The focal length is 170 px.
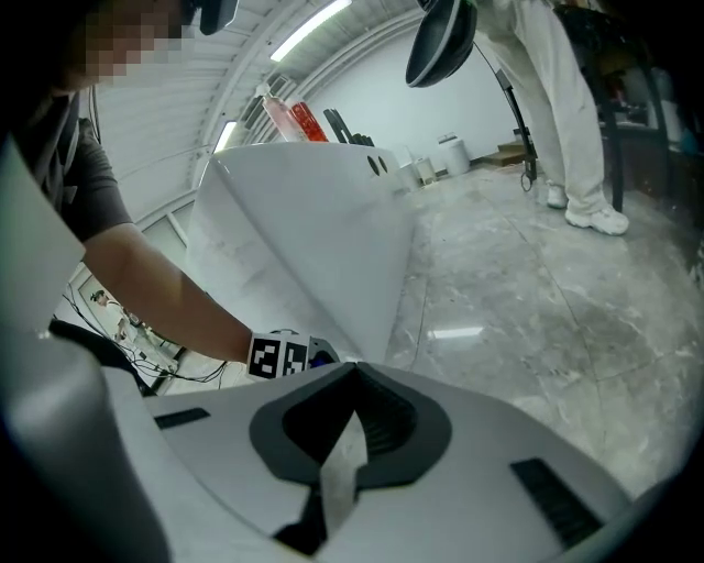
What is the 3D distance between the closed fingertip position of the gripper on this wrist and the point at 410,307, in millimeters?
466

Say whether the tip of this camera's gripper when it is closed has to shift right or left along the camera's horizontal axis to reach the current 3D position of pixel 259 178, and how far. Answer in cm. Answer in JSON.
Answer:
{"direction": "left", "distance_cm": 15.0}

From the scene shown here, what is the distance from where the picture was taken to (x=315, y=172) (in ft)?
1.131

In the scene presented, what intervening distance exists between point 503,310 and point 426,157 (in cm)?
246.9

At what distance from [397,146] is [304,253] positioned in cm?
295.6

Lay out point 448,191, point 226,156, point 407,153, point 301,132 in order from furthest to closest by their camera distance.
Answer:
point 407,153, point 448,191, point 301,132, point 226,156

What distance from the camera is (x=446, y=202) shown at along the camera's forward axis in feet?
3.829

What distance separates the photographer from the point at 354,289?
38.7 centimetres

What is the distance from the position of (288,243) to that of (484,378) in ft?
1.511

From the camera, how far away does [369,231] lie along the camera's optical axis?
497 millimetres

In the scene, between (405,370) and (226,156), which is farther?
(405,370)

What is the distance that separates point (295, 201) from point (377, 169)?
0.615 m

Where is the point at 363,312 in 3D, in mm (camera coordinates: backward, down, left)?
(-398, 75, -27)

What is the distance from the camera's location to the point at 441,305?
1.528 feet

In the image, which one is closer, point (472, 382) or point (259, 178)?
point (259, 178)

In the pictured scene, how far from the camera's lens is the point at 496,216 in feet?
2.159

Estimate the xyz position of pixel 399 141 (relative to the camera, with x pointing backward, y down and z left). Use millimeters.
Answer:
(-2290, -2419, -815)

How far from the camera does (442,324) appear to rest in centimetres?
41.4

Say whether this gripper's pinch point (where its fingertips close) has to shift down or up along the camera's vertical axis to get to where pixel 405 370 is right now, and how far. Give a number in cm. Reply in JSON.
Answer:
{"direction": "down", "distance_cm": 16.7}

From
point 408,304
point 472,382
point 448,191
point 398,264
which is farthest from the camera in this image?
point 448,191

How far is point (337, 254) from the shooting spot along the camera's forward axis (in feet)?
1.182

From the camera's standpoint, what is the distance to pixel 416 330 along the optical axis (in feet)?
1.466

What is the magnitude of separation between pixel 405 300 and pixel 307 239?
403 mm

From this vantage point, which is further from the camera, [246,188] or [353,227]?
[353,227]

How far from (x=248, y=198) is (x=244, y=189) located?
0.052 ft

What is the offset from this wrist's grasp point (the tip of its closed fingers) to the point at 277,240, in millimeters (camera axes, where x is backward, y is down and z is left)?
(-143, -120, 113)

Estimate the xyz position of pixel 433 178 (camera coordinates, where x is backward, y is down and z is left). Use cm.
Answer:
(-201.9, -148.5, -117.1)
